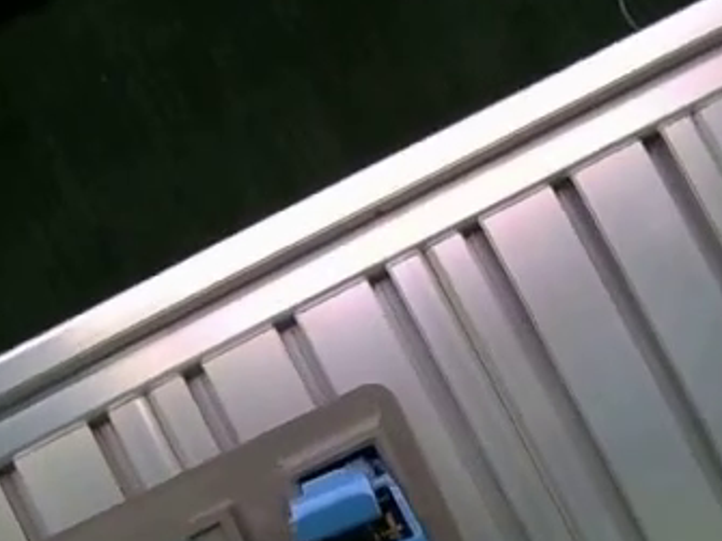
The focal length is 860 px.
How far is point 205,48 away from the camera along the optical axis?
1.19 m

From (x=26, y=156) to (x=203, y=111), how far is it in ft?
0.80

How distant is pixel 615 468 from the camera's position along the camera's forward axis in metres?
0.31

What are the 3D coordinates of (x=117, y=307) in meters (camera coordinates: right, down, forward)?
(-0.092, 0.014, 0.325)

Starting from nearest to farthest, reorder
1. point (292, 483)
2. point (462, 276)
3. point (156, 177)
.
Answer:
1. point (292, 483)
2. point (462, 276)
3. point (156, 177)

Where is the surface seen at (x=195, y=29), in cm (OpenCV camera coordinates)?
(-22.5, -32.5, 119.9)

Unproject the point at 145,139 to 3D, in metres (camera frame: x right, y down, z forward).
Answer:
(-0.289, -0.174, 1.172)

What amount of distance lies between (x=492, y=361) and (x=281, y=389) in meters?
0.08

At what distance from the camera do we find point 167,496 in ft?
1.00

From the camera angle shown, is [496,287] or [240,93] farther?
[240,93]

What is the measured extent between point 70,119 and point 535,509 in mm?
1022

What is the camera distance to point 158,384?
322 millimetres

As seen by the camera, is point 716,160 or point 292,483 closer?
point 292,483

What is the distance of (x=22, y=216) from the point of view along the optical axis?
115.6 cm

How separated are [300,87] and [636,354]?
924 millimetres

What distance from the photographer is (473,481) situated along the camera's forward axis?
0.31m

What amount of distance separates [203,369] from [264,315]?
0.100ft

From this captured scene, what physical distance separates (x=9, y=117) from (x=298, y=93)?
0.39 m

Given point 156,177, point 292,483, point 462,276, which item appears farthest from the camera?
point 156,177

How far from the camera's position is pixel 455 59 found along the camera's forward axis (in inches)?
46.79

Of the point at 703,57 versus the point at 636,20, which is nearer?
the point at 703,57

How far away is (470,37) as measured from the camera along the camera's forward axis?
1194mm

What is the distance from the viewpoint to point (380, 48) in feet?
3.91
